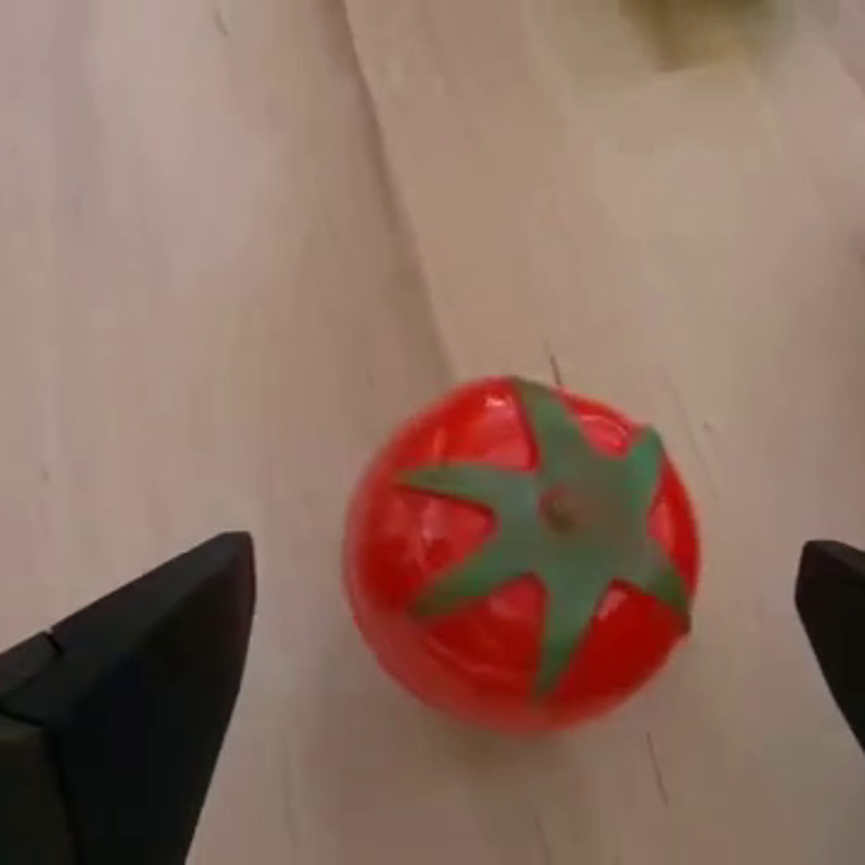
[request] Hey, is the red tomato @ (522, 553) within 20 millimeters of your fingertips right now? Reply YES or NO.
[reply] YES
